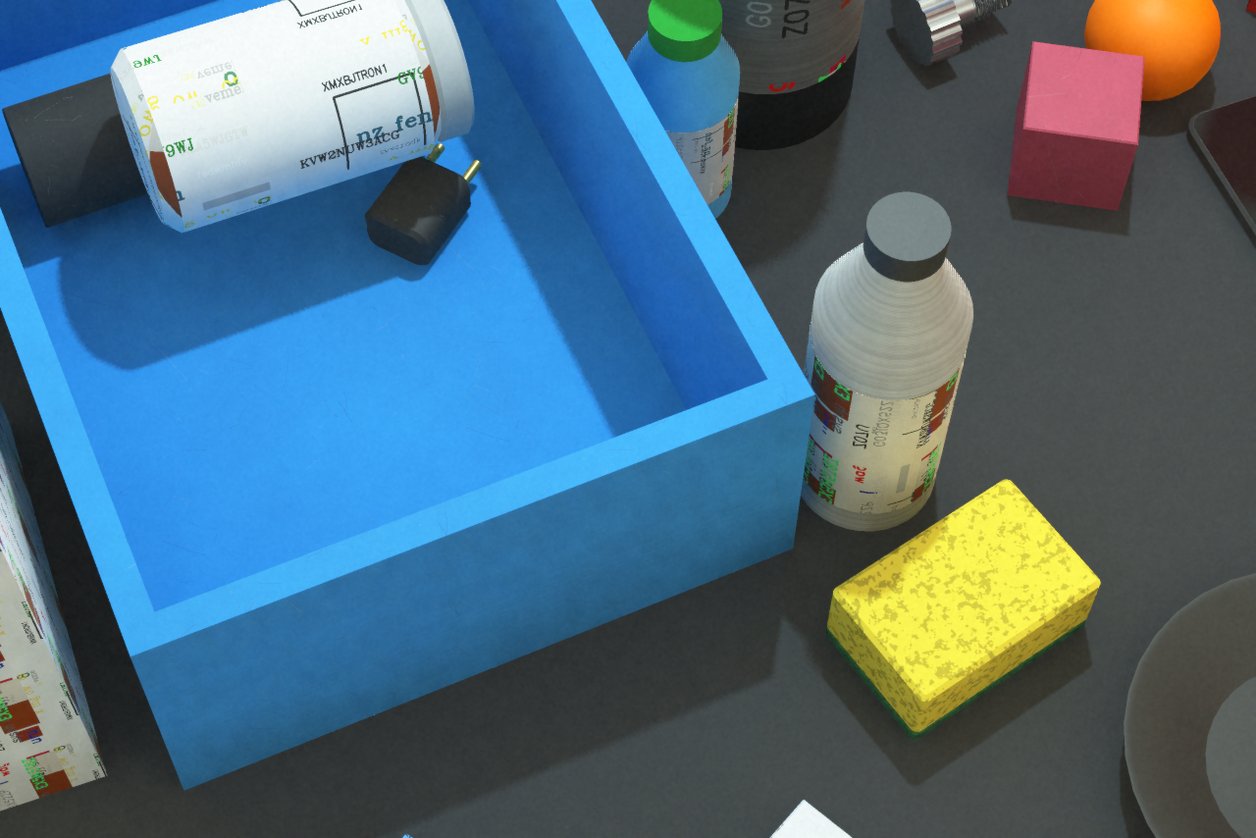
- the bottle at (884, 367) distance to camera: 86.8 cm
- camera depth of the jar at (288, 101): 95.0 cm
- farther from camera (the surface at (44, 464) vs the surface at (348, 603)): the surface at (44, 464)
- depth to the sponge at (961, 607): 91.2 cm
- distance from camera to the cylinder at (75, 150): 100.5 cm
- camera-to-surface at (762, 274) distance: 103.8 cm
- depth at the surface at (312, 739): 92.3 cm
